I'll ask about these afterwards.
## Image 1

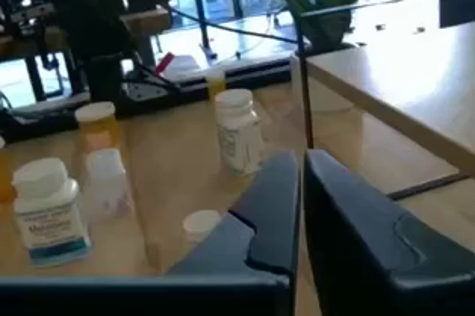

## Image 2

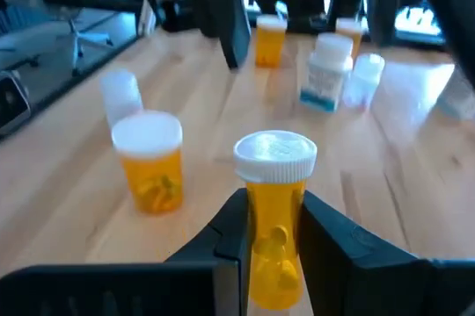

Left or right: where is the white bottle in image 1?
Left
